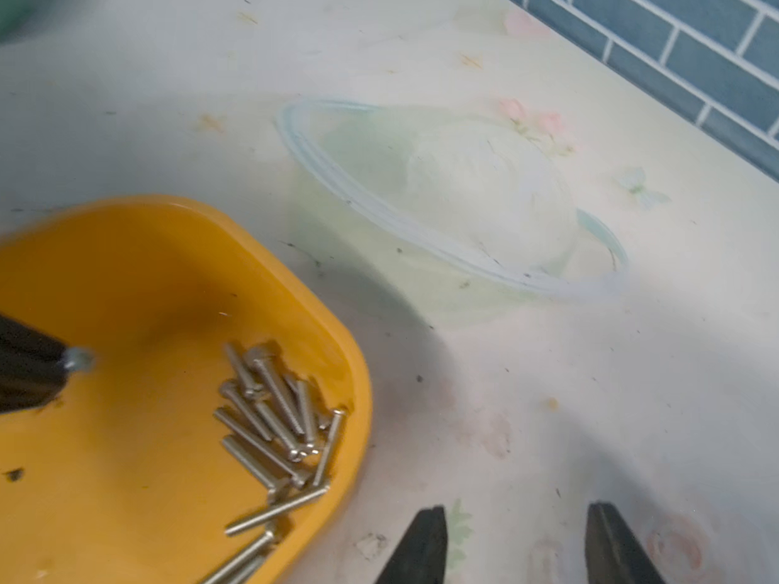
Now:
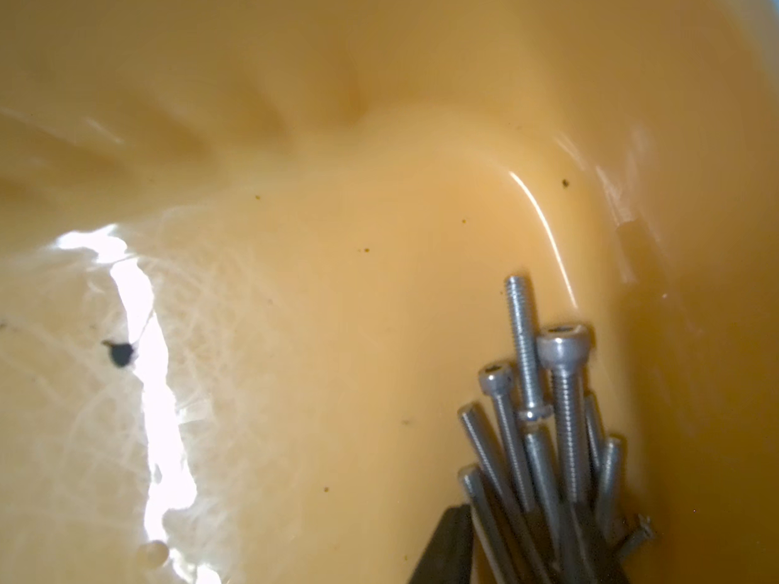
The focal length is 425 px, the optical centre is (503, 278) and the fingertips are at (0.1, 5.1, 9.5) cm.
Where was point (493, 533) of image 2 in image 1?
[246, 454]
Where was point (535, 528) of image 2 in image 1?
[274, 445]
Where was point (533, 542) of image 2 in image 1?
[274, 452]
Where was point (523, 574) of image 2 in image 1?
[271, 467]
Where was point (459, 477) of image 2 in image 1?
[221, 443]
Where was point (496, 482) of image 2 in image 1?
[243, 434]
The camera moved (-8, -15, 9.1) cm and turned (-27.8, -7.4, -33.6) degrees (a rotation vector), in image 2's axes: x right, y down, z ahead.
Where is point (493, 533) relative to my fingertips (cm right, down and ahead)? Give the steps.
Match in image 1: (246, 454)
Lens distortion: small
With the camera's turn undone = (246, 454) rotated by (27.8, 7.4, 33.6) degrees = (321, 102)
Shift in y = 102 - 533 = -431 px
Pixels from centre = 102 - 278 = -176 px
Depth = (focal length · move down - pixels from centre · move ahead) / shift = (425 · (-15) - (-176) · 9.1) / (-431) = (-6375 - (-1601.6)) / (-431) = -4773.4 / (-431) = 11.1 cm
Right of the camera ≈ -0.3 cm
Down from the camera ≈ 6.2 cm
From the fingertips = (right, down, depth) - fingertips = (-0.3, 6.2, 11.1) - (0.1, 5.1, 9.5) = (-0.4, 1.1, 1.6) cm
Between the fingers? maybe
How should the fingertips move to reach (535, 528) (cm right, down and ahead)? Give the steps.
Match in image 1: (274, 445)
Lens distortion: small
With the camera's turn undone = (274, 445) rotated by (27.8, 7.4, 33.6) degrees = (346, 109)
Shift in y = 109 - 528 = -419 px
Pixels from centre = 109 - 278 = -169 px
Depth = (focal length · move down - pixels from centre · move ahead) / shift = (425 · (-15) - (-169) · 9.1) / (-419) = (-6375 - (-1537.9)) / (-419) = -4837.1 / (-419) = 11.5 cm
Right of the camera ≈ 0.9 cm
Down from the camera ≈ 6.3 cm
From the fingertips = (right, down, depth) - fingertips = (0.9, 6.3, 11.5) - (0.1, 5.1, 9.5) = (0.8, 1.2, 2.0) cm
Between the fingers? no
